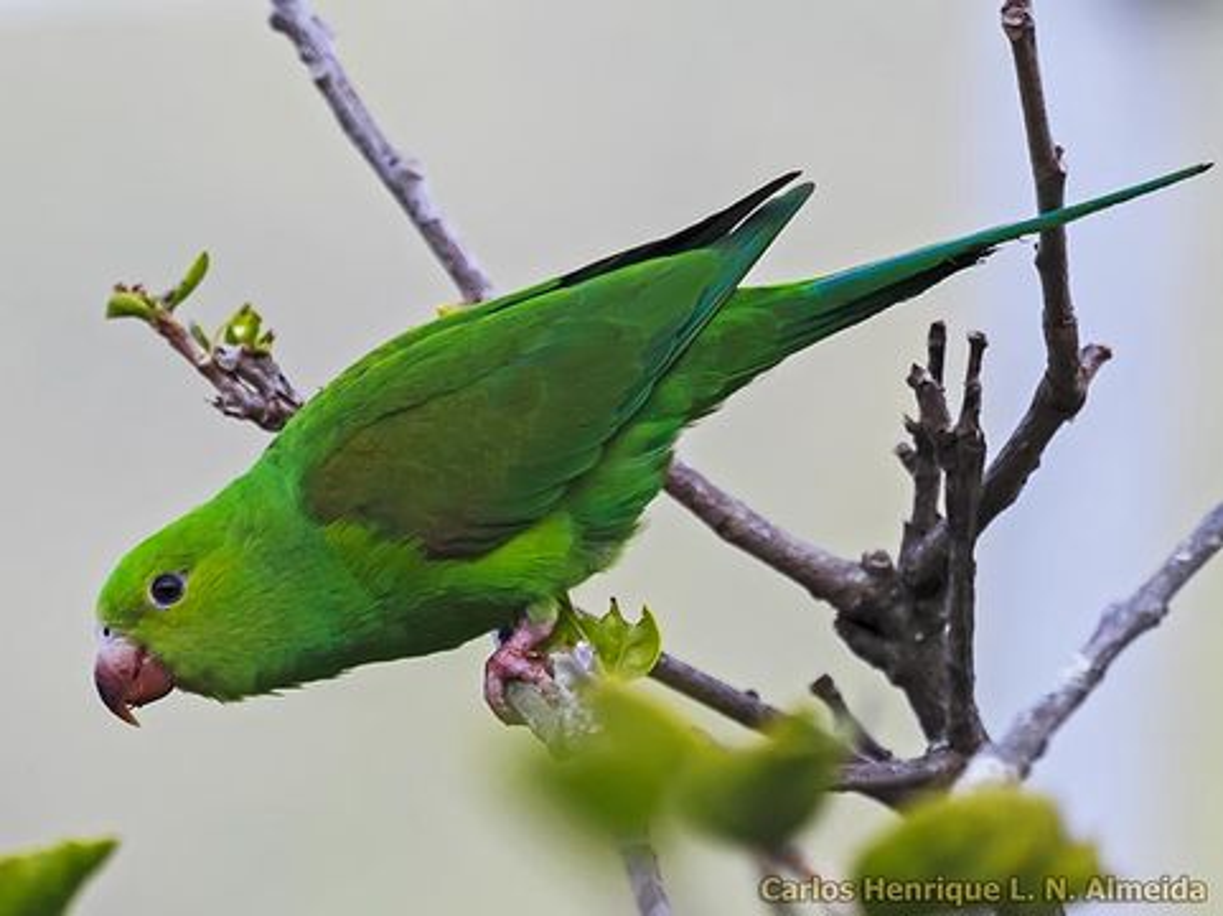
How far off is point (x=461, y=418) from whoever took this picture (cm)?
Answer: Depth: 58.0 cm.
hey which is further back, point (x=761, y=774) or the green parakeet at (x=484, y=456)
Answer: The green parakeet at (x=484, y=456) sits farther back.
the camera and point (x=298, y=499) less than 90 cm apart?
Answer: Yes
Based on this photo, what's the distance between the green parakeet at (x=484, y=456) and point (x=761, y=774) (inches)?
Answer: The distance is about 11.9 in.
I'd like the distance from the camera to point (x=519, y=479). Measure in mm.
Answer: Roughly 577 mm from the viewpoint.
